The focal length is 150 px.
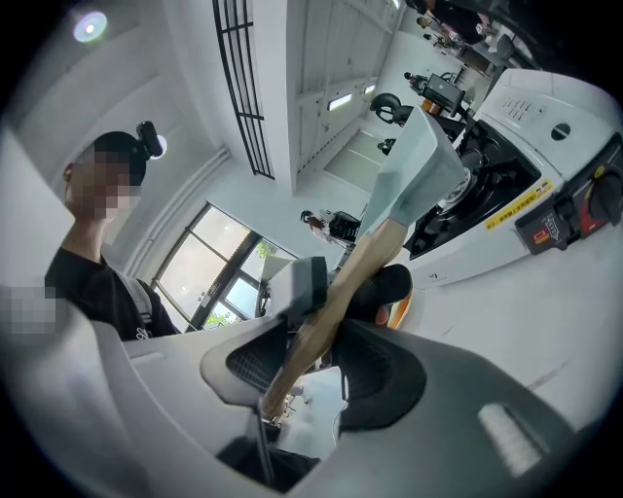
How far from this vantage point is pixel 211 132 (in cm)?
260.4

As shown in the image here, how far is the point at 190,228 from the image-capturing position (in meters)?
3.139

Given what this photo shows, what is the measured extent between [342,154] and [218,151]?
3.490 m

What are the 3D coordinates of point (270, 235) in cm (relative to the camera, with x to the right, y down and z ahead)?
(-94.2, -23.3, 310.1)

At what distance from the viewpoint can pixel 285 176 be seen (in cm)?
281.5

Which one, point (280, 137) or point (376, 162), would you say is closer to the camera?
point (280, 137)

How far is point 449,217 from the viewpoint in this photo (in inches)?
6.77

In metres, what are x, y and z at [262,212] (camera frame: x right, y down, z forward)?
(-1.177, -0.783, 3.221)

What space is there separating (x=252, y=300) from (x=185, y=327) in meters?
1.863

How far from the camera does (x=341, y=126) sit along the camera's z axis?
3.858 m

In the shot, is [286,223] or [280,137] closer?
[280,137]

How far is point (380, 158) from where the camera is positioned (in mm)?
3954

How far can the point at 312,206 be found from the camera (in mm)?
3277

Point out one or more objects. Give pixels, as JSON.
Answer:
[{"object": "handle", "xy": [331, 302]}]

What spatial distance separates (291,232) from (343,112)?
3.780 meters

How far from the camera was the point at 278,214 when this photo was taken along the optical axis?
321.2 cm

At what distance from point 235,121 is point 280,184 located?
1.673 m

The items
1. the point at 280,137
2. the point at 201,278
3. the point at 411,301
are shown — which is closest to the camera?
the point at 411,301
